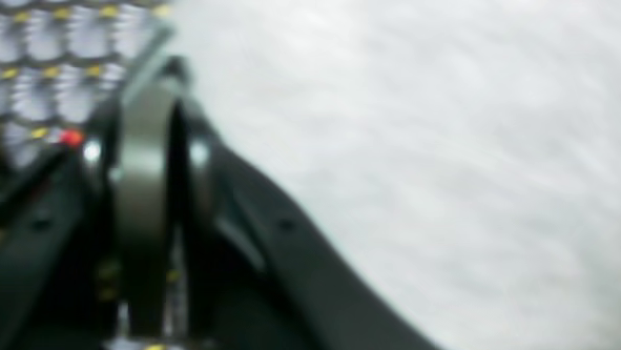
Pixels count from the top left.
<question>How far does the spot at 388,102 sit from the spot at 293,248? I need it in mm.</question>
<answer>Somewhere around 135 millimetres.</answer>
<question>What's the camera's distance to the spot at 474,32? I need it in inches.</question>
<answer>Looks like 8.0 inches.</answer>
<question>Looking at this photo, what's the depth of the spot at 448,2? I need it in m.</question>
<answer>Maybe 0.208 metres.</answer>
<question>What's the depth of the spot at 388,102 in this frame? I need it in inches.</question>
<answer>Close to 8.1 inches.</answer>
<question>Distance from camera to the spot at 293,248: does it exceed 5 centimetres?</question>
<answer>Yes.</answer>
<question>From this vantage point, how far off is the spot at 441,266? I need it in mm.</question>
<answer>Maybe 191 millimetres.</answer>
